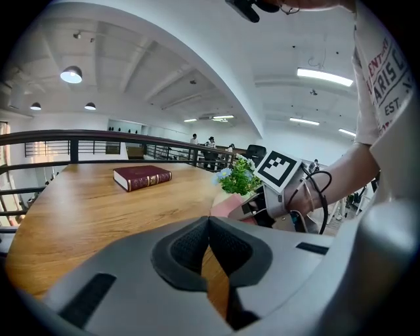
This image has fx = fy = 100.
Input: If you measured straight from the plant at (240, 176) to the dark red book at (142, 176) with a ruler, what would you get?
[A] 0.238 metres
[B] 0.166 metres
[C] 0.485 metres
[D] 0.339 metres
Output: [D] 0.339 metres
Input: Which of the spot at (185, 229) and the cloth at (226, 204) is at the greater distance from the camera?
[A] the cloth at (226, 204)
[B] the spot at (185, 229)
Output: [A] the cloth at (226, 204)
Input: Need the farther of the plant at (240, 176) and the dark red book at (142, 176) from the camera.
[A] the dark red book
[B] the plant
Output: [A] the dark red book
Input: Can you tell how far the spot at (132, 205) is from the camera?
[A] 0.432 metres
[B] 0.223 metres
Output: [B] 0.223 metres
